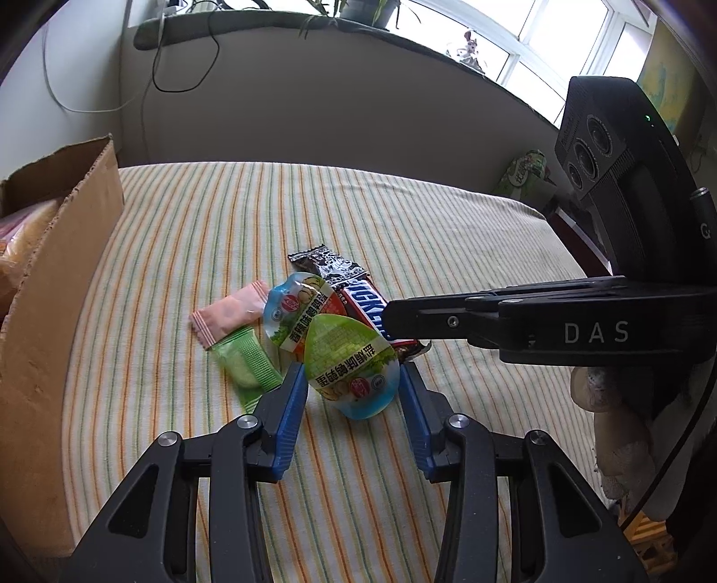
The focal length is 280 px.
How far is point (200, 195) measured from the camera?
0.621 ft

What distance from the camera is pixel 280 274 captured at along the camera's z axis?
16.8 centimetres

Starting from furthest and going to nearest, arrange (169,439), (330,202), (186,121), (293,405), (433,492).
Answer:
(186,121) → (330,202) → (433,492) → (293,405) → (169,439)

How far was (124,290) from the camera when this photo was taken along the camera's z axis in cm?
12.5

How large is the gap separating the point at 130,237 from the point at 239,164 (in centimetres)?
13.0

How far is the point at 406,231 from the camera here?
23.2cm

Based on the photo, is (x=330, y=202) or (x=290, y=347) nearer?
(x=290, y=347)

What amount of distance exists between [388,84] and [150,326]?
651mm

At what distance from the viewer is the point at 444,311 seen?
108 millimetres

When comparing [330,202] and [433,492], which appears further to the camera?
[330,202]

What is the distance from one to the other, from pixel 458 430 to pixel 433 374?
8.6 cm

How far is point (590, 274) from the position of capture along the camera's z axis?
0.638 m

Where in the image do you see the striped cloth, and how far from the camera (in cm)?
(403, 215), 24.5 cm

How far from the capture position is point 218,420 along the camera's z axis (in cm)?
10.6

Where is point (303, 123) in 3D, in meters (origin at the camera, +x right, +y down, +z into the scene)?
(-0.115, -0.396, 0.529)

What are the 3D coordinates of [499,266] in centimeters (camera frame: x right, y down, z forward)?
(14.5, -3.2, 24.7)

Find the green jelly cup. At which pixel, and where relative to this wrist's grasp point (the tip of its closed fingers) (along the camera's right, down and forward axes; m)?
(352, 365), offset (0.000, -0.007, -0.016)

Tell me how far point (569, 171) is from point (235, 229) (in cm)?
22.0

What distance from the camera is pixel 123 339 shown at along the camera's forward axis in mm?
110
